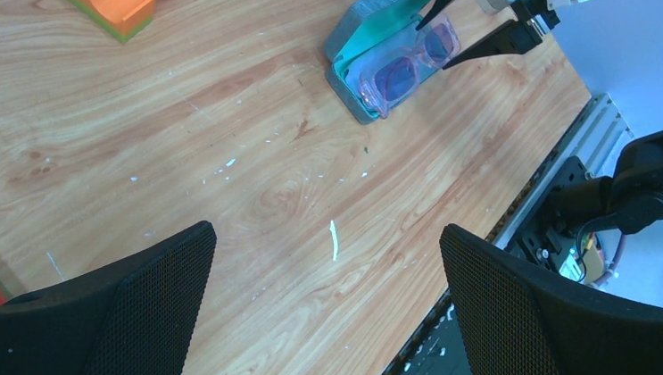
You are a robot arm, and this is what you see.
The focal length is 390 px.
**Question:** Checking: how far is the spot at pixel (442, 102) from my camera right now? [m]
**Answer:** 0.444 meters.

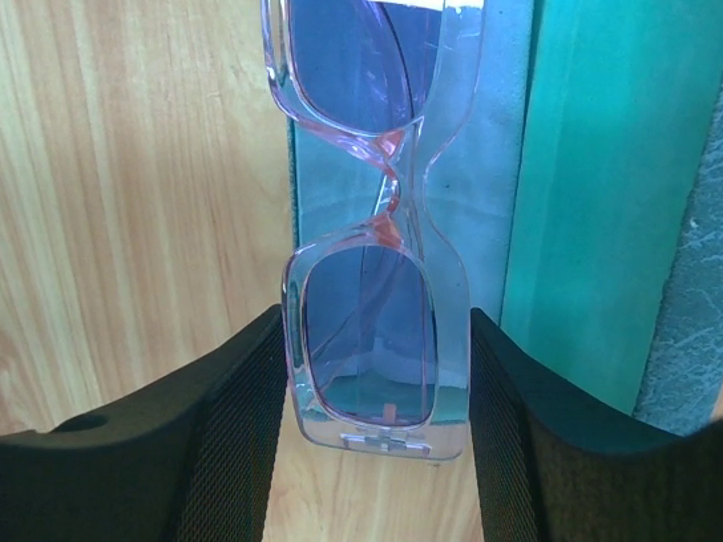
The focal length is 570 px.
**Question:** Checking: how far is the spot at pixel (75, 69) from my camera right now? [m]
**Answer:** 0.158 meters.

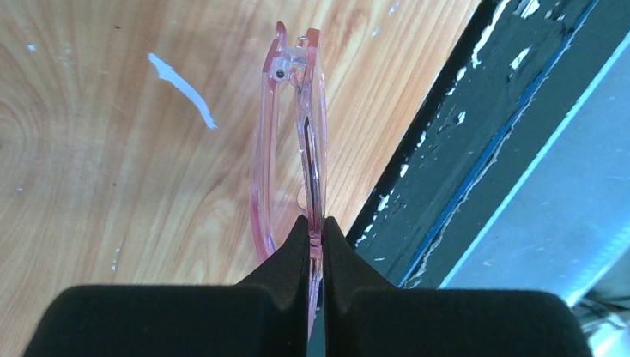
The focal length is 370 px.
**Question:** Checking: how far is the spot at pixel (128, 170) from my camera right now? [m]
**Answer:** 0.134 meters.

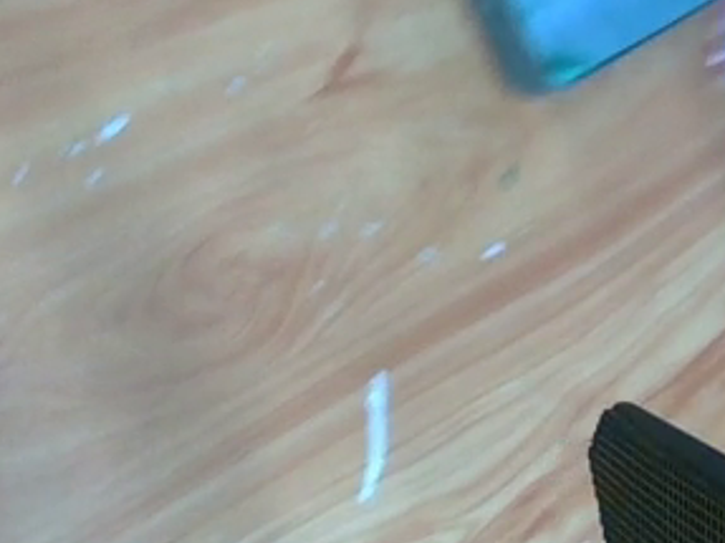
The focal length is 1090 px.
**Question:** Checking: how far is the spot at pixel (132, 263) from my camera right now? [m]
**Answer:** 0.257 meters.

